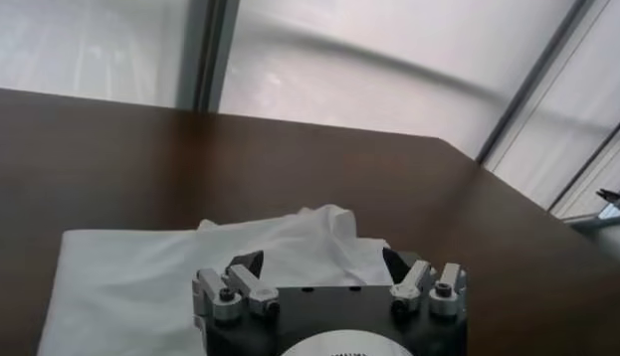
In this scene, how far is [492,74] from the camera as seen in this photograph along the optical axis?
112.3cm

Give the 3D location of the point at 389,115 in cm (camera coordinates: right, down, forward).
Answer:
(24.8, -19.3, 101.8)

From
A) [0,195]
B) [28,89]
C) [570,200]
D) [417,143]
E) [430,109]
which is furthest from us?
[570,200]

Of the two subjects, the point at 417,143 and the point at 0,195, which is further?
the point at 417,143

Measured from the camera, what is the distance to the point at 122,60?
0.631 meters

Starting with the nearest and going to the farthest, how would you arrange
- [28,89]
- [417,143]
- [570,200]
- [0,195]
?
[0,195], [28,89], [417,143], [570,200]

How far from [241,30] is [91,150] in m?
0.452

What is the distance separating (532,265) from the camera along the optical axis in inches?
19.19

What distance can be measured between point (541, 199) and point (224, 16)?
1.883 meters

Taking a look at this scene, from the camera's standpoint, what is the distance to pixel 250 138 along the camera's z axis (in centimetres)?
52.4

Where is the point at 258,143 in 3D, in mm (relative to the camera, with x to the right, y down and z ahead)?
(-81, -54, 517)

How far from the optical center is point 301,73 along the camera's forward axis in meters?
0.816

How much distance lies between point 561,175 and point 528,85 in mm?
803

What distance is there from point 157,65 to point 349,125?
0.526 m

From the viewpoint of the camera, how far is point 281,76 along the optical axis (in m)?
0.797

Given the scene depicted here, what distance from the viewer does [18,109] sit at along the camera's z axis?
1.296 ft

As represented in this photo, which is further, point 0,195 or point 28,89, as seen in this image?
point 28,89

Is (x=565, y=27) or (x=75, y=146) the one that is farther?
(x=565, y=27)

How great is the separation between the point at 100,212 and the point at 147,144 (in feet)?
0.449

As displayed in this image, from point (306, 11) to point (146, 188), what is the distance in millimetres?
573

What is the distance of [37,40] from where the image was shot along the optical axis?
55.7 centimetres

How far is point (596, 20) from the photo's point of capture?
1180 millimetres

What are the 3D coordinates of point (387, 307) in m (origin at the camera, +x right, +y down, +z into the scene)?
(0.038, 0.063, 0.159)
